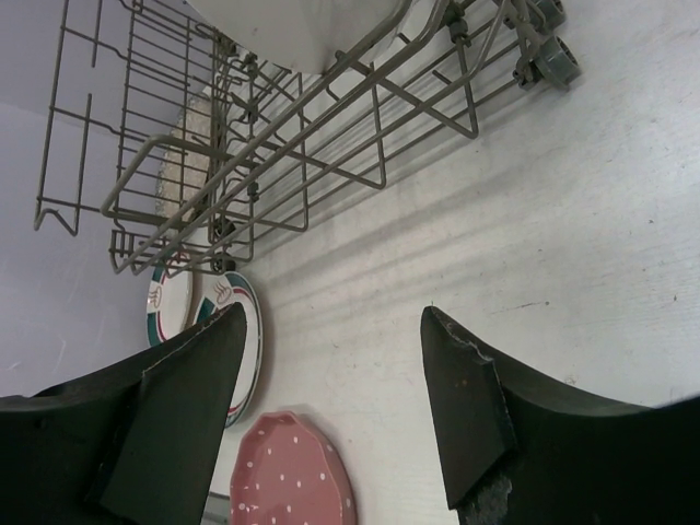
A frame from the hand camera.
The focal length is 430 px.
What's the additional depth of the surface at (143, 199) compared with the surface at (90, 407)? No need to be exact.
=> approximately 864 mm
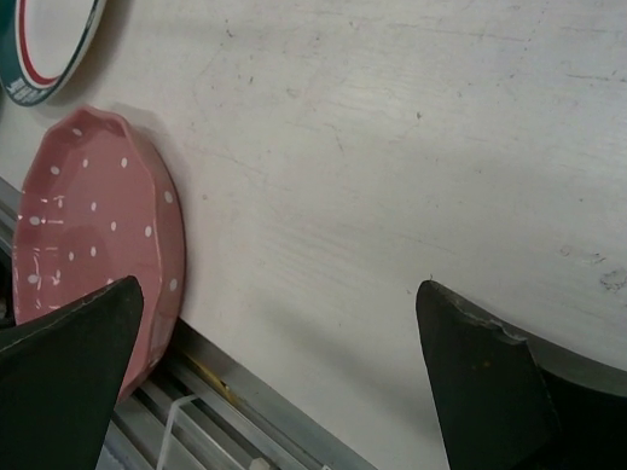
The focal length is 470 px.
What's the additional depth of the surface at (125, 39) compared with the surface at (379, 110)? No need to be exact.
=> approximately 121 mm
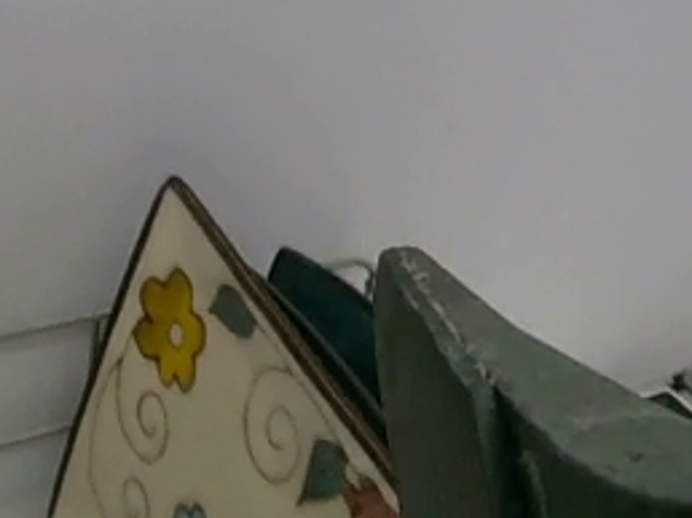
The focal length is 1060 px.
What's the additional depth of the surface at (513, 130) compared with the surface at (417, 336)? No need to be exact.
=> approximately 433 mm
